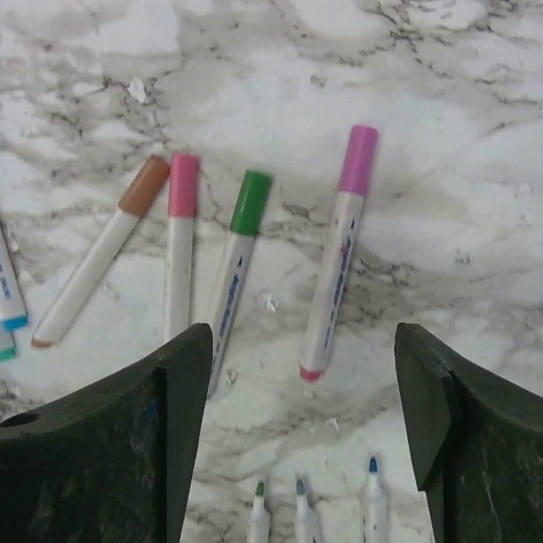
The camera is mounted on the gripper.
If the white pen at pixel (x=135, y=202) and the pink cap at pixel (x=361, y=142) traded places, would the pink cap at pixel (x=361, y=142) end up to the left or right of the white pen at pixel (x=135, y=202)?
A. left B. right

A

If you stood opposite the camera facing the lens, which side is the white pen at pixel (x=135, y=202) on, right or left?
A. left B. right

B

